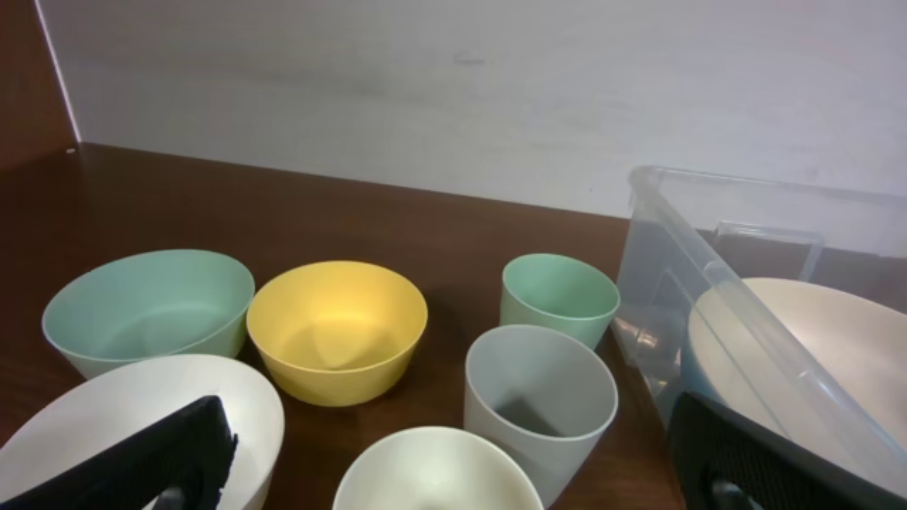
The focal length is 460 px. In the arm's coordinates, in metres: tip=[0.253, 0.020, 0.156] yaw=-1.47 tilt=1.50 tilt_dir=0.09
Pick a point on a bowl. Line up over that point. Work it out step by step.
Bowl: at (337, 313)
Where the gripper would land: below the picture
Gap right in the picture ≈ -0.074 m
Gap up in the picture ≈ 0.230 m
Picture right, in the arm's axes = (cos(yaw), sin(yaw)) = (cos(-1.47), sin(-1.47)) = (0.101, -0.995)
Picture up, in the arm's axes = (-sin(yaw), cos(yaw)) = (0.995, 0.101)
Move = gap right × picture right + gap up × picture up = -0.074 × (0.101, -0.995) + 0.230 × (0.995, 0.101) = (0.221, 0.097) m
New position = tip + move = (0.253, 0.020) + (0.221, 0.097) = (0.474, 0.117) m
Length of the move = √(0.221² + 0.097²) = 0.241 m
Already lined up (within 0.02 m)? 0.241 ≥ 0.02, so no
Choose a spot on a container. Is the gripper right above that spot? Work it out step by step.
Container: at (723, 228)
Where the gripper would land: below the picture
Gap right in the picture ≈ 0.239 m
Gap up in the picture ≈ 0.281 m
Picture right, in the arm's axes = (cos(yaw), sin(yaw)) = (cos(-1.47), sin(-1.47)) = (0.101, -0.995)
Picture up, in the arm's axes = (-sin(yaw), cos(yaw)) = (0.995, 0.101)
Move = gap right × picture right + gap up × picture up = 0.239 × (0.101, -0.995) + 0.281 × (0.995, 0.101) = (0.304, -0.209) m
New position = tip + move = (0.253, 0.020) + (0.304, -0.209) = (0.557, -0.189) m
Length of the move = √(0.304² + (-0.209)²) = 0.369 m
Lined up (within 0.02 m)? 0.369 ≥ 0.02, so no
